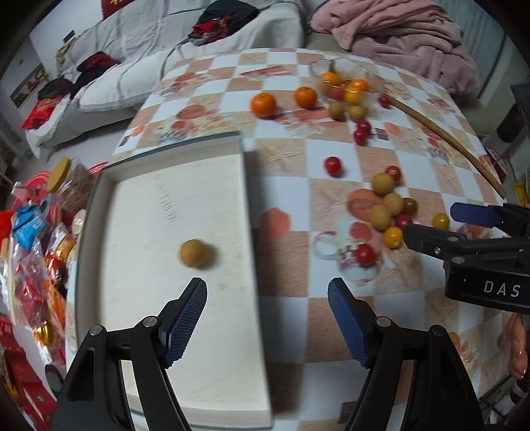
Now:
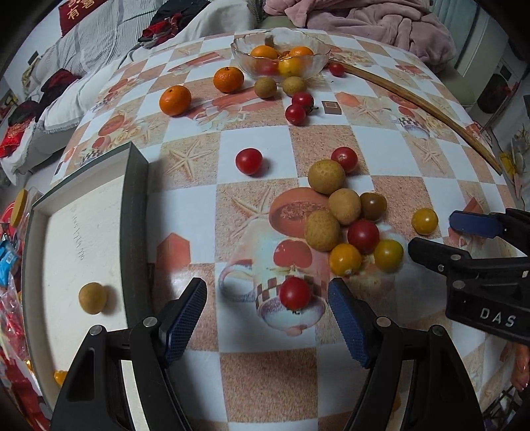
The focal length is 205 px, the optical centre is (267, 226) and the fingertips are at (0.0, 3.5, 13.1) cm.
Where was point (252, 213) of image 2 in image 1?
[335, 201]
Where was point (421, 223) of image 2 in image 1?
[438, 223]
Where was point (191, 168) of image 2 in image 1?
[286, 163]
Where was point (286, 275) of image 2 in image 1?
[357, 244]
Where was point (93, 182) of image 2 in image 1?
[183, 158]
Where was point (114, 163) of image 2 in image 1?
[216, 145]
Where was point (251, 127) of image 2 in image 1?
[328, 140]
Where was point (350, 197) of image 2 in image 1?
[397, 199]
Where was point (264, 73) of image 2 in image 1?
[332, 97]
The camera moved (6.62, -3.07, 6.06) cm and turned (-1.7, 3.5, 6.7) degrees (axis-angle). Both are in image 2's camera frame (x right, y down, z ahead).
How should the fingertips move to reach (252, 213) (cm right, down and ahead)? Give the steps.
In image 1: (335, 201)
Lens distortion: too large to triangulate
Estimated depth ≈ 15.1 cm
Right of the camera = (x - centre x) * depth / focal length = (252 - 267) * 15.1 / 205 = -1.1 cm
Down from the camera = (y - centre y) * depth / focal length = (213 - 226) * 15.1 / 205 = -1.0 cm
Offset = (right, down, depth) - fingertips = (-1.1, -1.0, 15.1) - (0.0, 3.5, 13.1) = (-1.1, -4.5, 2.0) cm
Between the fingers? no
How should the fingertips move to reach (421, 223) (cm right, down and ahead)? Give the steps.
In image 1: (438, 223)
Lens distortion: too large to triangulate
Estimated depth ≈ 12.9 cm
Right of the camera ≈ 12.3 cm
Down from the camera ≈ -0.2 cm
Offset = (right, down, depth) - fingertips = (12.3, -0.2, 12.9) - (0.0, 3.5, 13.1) = (12.3, -3.7, -0.2) cm
Between the fingers? no
